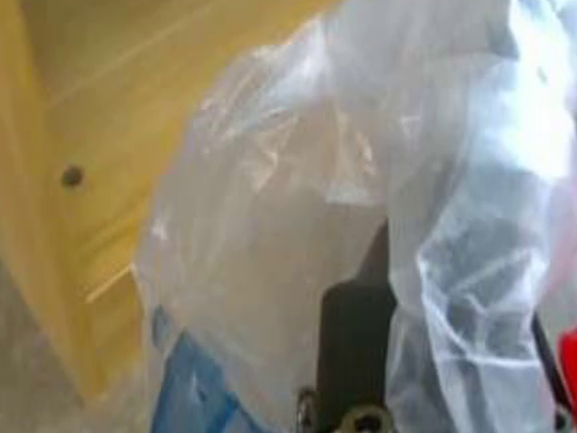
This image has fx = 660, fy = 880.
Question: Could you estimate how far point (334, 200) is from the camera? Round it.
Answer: 13 centimetres.

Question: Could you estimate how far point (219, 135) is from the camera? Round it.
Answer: 15 centimetres.

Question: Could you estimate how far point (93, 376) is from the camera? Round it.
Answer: 48 centimetres.

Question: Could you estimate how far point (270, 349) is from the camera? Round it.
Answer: 14 centimetres.

